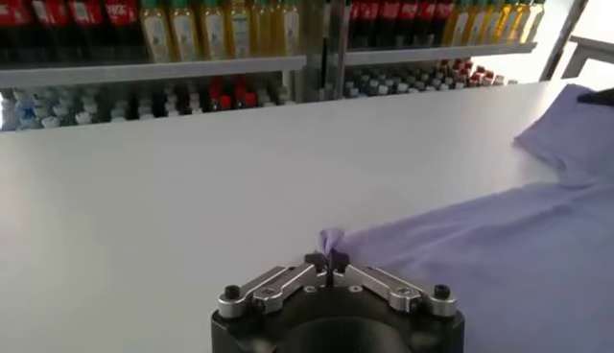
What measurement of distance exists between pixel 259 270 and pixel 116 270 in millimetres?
96

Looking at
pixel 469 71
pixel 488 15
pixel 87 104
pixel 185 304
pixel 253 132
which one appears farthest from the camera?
pixel 469 71

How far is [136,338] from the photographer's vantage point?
0.177 m

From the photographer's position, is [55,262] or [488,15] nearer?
[55,262]

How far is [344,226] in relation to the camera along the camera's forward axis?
0.257 m

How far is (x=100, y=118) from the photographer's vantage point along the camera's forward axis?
0.888 m

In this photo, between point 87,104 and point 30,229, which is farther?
point 87,104

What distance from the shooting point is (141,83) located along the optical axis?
100.9 cm

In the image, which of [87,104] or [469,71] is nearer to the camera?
[87,104]

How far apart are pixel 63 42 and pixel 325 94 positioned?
659 mm

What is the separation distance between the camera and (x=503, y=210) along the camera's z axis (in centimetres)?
27.7

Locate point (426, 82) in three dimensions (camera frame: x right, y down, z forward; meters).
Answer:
(0.479, -0.400, 1.266)

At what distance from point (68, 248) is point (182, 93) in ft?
2.979

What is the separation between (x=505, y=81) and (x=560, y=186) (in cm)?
122.9

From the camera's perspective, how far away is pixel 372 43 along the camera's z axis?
40.36 inches

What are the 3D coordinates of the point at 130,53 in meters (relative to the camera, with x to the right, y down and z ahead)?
(-0.447, -0.326, 0.797)

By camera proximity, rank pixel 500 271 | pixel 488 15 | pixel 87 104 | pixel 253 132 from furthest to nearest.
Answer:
1. pixel 488 15
2. pixel 87 104
3. pixel 253 132
4. pixel 500 271

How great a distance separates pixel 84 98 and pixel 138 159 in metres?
0.811

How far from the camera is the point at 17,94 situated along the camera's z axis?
92.2cm

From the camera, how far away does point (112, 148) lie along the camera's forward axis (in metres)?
0.333

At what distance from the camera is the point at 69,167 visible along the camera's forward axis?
0.303 m

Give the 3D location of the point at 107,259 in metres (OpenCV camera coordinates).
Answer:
(-0.139, 0.054, 0.219)

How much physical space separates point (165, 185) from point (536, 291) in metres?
0.302
